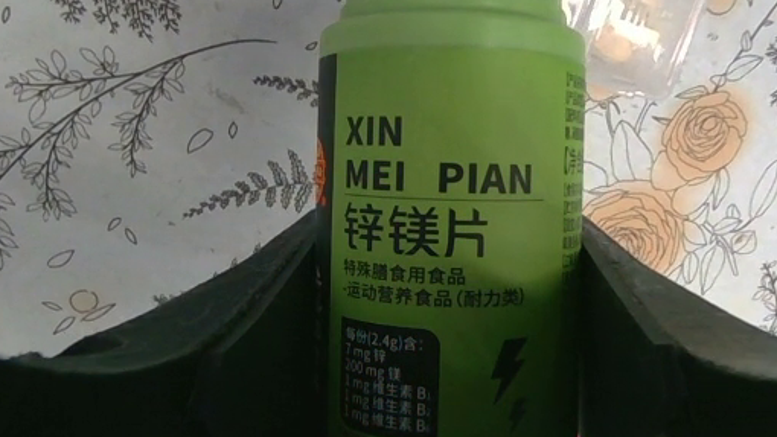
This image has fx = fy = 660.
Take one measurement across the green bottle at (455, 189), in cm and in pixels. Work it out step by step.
Physical span: about 4.4 cm
Edge pixels: (319, 188), (581, 191)
Span in the image = sqrt((581 - 319)^2 + (191 - 188)^2) = 262 px
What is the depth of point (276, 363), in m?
0.099
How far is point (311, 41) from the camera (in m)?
0.171
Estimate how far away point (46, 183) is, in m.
0.172
